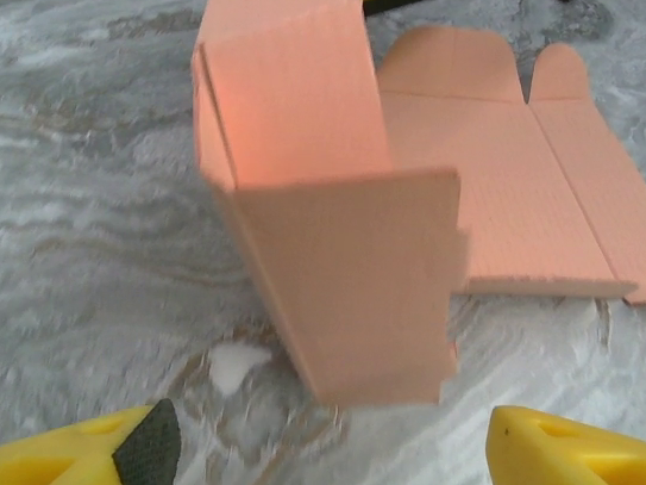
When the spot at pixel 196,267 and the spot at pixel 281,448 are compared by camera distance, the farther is the spot at pixel 196,267.
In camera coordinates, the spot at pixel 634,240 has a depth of 0.22 m.
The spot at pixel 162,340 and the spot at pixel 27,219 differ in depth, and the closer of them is the spot at pixel 162,340.
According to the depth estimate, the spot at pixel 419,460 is 0.15 m from the camera.
